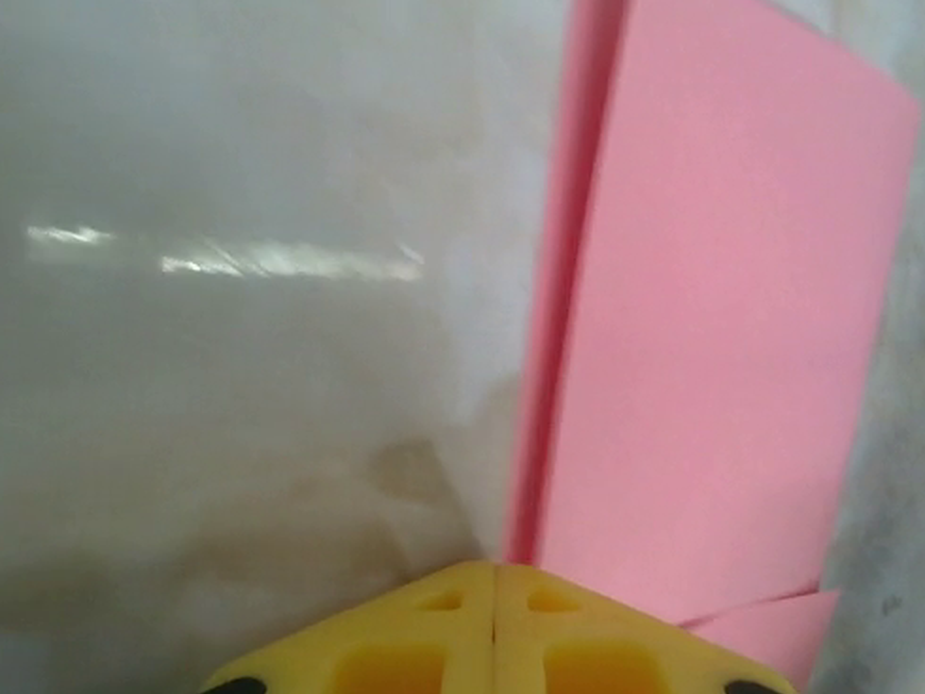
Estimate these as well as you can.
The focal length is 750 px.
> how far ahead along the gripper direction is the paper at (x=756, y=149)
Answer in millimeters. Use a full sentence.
The along-axis distance from the fingertips to the paper at (x=756, y=149) works out to 50 mm.
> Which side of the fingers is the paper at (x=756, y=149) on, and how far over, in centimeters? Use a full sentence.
The side offset from the fingertips to the paper at (x=756, y=149) works out to 4.1 cm right.
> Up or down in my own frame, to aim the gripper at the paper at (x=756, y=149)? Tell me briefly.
It's up in the gripper's frame.
